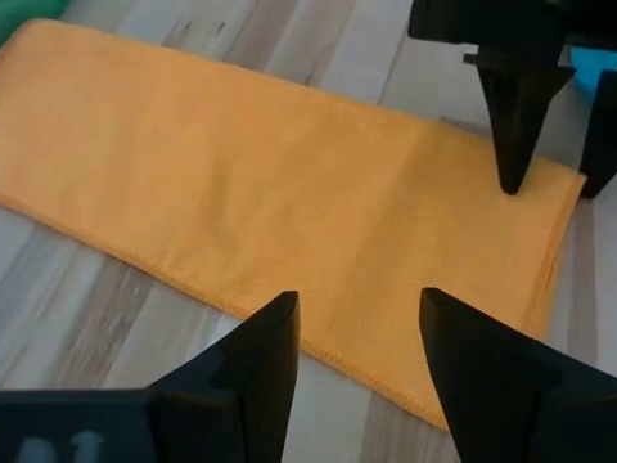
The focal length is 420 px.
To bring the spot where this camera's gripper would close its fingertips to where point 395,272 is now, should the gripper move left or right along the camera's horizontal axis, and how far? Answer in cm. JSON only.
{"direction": "right", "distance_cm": 3.5}

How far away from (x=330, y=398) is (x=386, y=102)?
195mm

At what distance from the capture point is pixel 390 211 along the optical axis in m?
0.247

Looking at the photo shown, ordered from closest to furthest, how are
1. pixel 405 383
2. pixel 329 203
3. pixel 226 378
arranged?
pixel 226 378, pixel 405 383, pixel 329 203

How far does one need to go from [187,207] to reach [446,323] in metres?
0.201

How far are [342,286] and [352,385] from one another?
5.2 centimetres

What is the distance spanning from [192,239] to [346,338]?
106mm

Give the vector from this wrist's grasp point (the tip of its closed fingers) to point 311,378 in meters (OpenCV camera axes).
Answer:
(-0.011, 0.054, 0.100)

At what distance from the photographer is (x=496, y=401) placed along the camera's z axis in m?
0.067

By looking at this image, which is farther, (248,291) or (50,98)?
(50,98)

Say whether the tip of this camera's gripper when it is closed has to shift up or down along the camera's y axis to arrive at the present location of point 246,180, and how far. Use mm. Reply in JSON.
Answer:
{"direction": "up", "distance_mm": 52}

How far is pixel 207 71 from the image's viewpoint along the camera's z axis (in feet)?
1.000

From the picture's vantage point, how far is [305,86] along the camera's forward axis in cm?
29.1

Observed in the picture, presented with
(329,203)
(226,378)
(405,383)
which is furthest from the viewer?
(329,203)

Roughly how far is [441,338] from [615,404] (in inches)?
1.80

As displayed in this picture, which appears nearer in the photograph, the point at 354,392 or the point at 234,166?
the point at 354,392

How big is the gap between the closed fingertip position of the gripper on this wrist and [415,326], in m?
0.120

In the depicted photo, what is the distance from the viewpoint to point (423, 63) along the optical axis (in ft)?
0.987

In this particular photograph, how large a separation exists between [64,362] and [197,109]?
17.6cm

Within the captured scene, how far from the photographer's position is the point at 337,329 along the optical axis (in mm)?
217

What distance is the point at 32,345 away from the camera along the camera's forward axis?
222 mm

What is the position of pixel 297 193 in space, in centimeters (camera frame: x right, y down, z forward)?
(-0.7, -2.3, 25.7)

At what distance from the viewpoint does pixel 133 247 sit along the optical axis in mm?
244

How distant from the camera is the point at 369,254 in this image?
236 millimetres

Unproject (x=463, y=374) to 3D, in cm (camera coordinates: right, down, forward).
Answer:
(3.0, 2.7, 7.8)

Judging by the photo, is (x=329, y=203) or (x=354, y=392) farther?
(x=329, y=203)

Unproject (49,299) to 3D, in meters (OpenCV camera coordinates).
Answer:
(-0.144, 0.038, 0.234)
